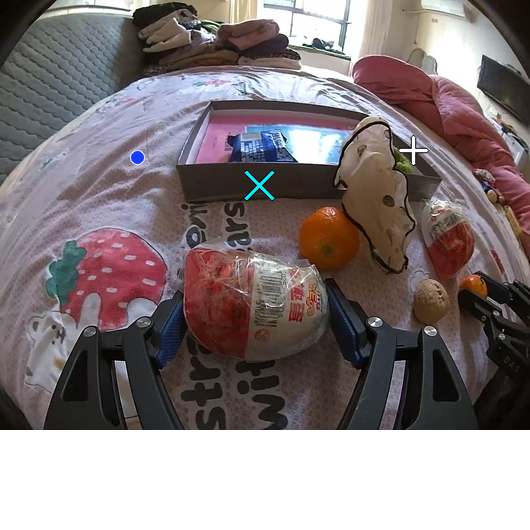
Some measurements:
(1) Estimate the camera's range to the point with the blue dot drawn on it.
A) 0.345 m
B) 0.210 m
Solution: B
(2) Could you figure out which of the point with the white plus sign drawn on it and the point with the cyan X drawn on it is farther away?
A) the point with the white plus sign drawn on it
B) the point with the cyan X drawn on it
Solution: A
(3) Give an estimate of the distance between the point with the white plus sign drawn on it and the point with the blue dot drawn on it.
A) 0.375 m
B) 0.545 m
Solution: A
